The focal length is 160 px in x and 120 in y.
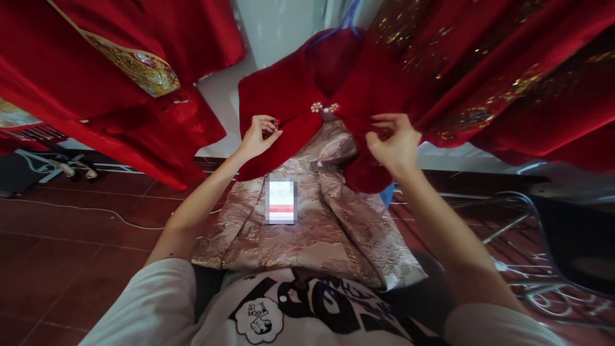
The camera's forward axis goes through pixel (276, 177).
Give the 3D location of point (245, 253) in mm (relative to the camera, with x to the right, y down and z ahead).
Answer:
(-57, 187, 289)

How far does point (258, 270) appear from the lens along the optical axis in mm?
264

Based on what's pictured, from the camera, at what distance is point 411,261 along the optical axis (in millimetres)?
323

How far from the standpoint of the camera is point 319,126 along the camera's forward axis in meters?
0.356

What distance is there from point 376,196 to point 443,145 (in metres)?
0.220

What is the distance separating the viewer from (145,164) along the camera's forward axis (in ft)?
1.868

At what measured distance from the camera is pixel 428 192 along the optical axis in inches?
9.62

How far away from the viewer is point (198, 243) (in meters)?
0.322

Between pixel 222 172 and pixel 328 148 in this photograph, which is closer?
pixel 222 172

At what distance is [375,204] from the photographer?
16.64 inches

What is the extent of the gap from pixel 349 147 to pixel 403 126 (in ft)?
0.469

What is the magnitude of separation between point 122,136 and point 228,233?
0.509m

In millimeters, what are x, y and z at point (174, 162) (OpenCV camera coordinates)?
(-457, -85, 703)

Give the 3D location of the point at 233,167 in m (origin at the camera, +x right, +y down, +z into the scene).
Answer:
(-0.091, -0.026, 0.332)

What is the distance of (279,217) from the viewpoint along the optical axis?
391 mm

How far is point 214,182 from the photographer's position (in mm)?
311

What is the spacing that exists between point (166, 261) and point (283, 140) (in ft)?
1.141

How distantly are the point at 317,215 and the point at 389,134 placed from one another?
26.4cm

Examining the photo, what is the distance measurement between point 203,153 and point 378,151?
1.030m
